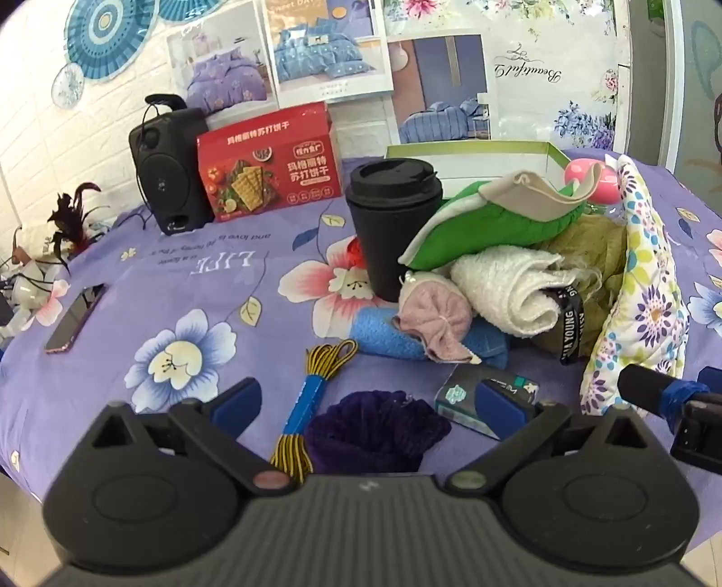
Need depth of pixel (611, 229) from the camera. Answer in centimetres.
Somewhere near 19 cm.

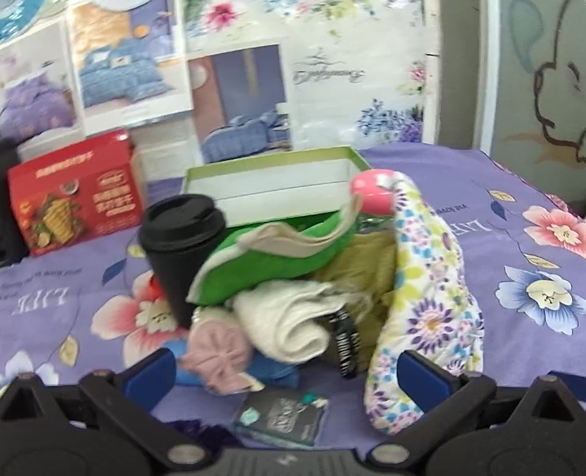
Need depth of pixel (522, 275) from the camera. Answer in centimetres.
Somewhere near 37 cm.

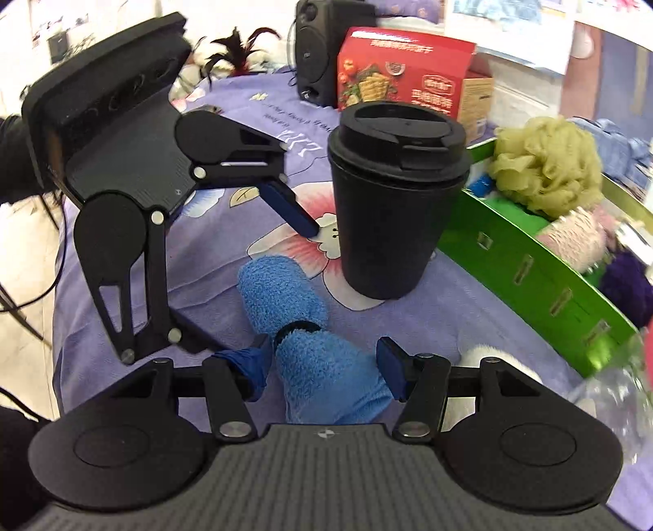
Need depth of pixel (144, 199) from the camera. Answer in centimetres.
Somewhere near 14 cm.

